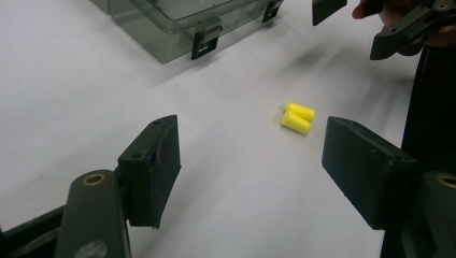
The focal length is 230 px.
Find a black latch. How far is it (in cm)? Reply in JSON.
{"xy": [208, 29], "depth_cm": 17.8}
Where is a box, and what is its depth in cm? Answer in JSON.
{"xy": [176, 27], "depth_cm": 15.5}
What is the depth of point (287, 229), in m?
0.150
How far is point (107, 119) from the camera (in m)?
0.145
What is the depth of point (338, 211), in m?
0.171
